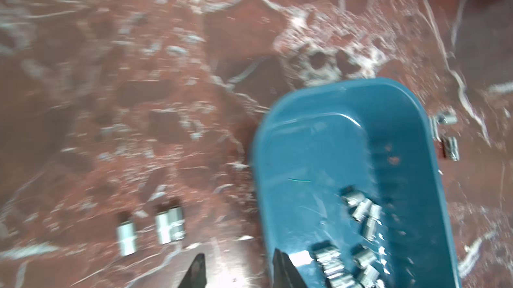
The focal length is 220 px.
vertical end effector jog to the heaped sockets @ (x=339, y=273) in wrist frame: 12.9 cm down
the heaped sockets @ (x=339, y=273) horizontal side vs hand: Right
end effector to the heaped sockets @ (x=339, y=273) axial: 7.9 cm
